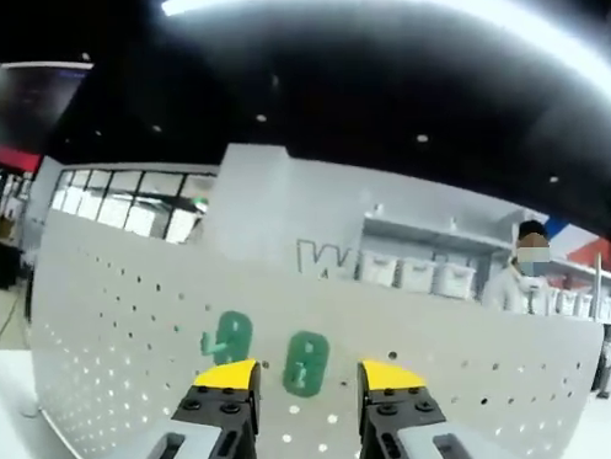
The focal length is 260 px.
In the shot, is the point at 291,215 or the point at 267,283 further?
the point at 291,215

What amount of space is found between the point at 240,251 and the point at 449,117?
7.914 feet

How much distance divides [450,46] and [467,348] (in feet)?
6.586

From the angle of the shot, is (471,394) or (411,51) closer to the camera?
(471,394)

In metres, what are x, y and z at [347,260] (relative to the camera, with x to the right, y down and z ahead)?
(0.419, 0.307, 2.582)

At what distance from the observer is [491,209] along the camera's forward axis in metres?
2.440

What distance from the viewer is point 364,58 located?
5.386 feet

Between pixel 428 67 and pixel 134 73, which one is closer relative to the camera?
pixel 428 67

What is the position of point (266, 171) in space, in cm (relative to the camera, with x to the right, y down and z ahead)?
(-44.1, -65.2, 286.4)

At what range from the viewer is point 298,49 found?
66.91 inches

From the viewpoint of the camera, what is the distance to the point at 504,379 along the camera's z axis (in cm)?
11.7

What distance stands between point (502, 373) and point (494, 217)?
10.053 feet

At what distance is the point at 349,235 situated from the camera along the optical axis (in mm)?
2650

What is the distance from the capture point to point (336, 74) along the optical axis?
186.7cm

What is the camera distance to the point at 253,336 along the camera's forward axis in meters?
0.159

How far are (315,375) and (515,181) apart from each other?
10.678 feet

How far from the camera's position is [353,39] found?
59.23 inches

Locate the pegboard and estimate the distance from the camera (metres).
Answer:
(464, 393), 0.122 metres
